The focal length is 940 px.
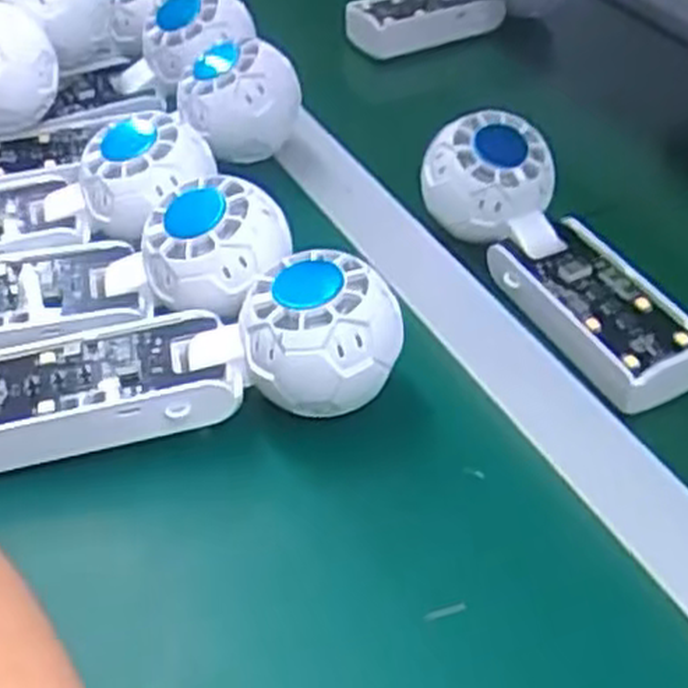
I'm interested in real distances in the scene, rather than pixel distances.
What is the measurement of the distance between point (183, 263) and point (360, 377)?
0.088 meters

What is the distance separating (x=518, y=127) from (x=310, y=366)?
0.190m

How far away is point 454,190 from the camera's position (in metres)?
0.452

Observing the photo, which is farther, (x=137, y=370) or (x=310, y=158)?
(x=310, y=158)

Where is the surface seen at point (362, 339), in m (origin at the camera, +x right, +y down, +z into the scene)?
(0.007, -0.002, 0.343)

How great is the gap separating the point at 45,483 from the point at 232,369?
0.085 meters

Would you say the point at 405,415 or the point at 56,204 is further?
the point at 56,204

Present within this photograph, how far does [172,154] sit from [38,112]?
4.17 inches

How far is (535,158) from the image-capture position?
0.452 metres

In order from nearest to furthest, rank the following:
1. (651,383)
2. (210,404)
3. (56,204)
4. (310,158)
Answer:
(210,404)
(651,383)
(56,204)
(310,158)

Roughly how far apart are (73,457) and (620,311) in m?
0.239

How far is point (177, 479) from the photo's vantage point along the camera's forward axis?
368 millimetres

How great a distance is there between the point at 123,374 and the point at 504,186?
20.0 cm

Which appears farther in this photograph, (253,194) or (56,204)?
(56,204)

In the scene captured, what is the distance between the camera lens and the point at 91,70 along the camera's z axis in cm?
53.1

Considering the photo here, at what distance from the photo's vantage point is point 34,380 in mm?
358

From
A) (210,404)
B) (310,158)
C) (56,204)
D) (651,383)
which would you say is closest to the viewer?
(210,404)

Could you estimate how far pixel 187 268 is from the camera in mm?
377

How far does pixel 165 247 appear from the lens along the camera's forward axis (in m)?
0.379

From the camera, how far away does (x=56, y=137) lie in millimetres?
490

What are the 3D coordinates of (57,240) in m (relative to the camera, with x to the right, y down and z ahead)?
(-0.128, -0.046, 0.418)

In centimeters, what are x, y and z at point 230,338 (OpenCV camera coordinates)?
(-4.4, -0.2, 36.4)

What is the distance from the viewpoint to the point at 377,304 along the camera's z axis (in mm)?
348
